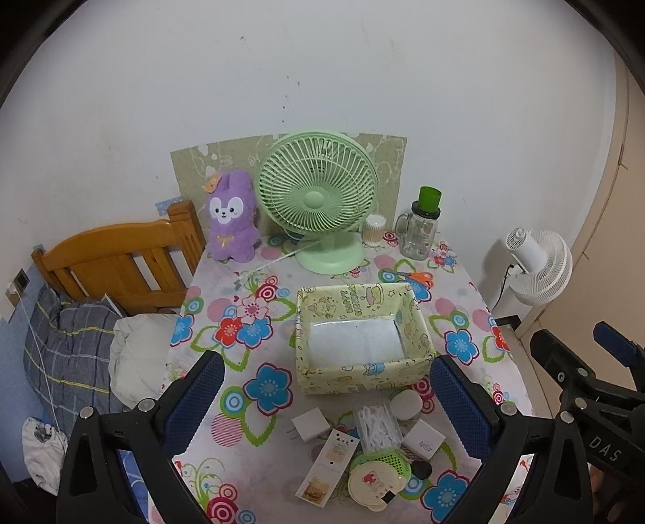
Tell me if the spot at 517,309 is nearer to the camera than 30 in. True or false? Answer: False
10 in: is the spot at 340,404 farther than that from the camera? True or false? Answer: True
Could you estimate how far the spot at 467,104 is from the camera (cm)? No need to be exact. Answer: 45 cm
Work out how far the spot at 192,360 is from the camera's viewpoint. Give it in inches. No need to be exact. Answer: 16 in
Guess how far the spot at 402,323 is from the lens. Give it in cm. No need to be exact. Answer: 43 cm
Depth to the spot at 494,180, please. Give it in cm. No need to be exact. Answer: 62 cm
